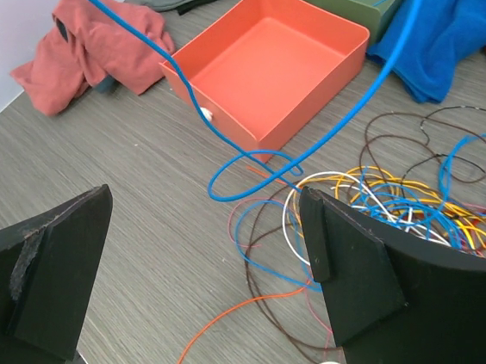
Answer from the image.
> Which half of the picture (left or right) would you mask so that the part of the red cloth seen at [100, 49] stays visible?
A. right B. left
A. right
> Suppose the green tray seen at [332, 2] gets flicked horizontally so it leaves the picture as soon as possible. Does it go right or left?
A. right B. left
A. right
